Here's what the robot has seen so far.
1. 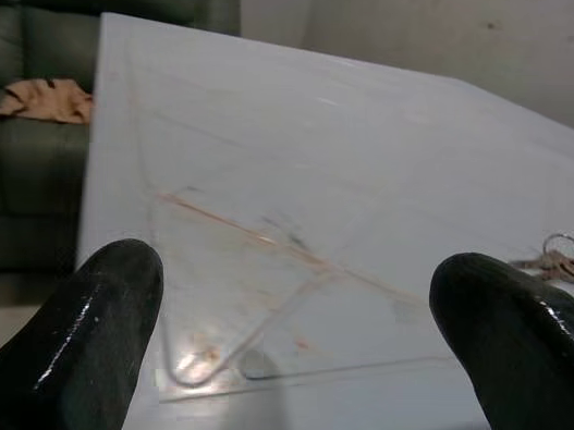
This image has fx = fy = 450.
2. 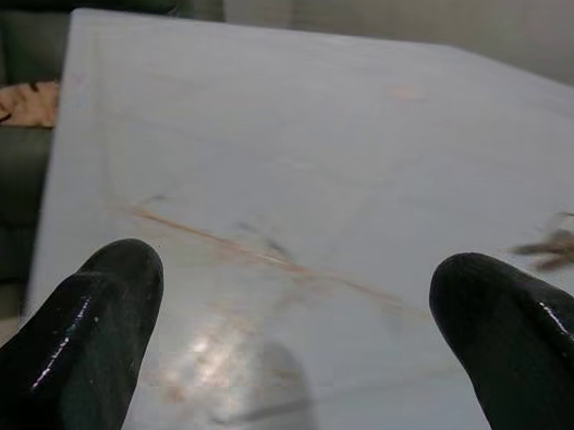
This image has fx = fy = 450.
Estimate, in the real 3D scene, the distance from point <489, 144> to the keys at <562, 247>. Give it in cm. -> ~18cm
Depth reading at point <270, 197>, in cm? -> I'd say 27cm.
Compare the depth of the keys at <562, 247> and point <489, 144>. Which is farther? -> Probably point <489, 144>.
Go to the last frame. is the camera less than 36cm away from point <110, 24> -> no
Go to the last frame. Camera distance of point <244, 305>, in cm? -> Its depth is about 19cm.
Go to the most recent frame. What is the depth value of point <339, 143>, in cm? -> It's about 37cm away.
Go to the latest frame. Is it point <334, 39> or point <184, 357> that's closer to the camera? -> The nearer one is point <184, 357>.
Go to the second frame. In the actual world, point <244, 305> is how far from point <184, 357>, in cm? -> The distance is about 4cm.
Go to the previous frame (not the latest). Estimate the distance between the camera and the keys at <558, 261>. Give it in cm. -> I'd say 30cm.
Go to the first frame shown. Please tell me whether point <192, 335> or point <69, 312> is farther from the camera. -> Point <192, 335> is further away.
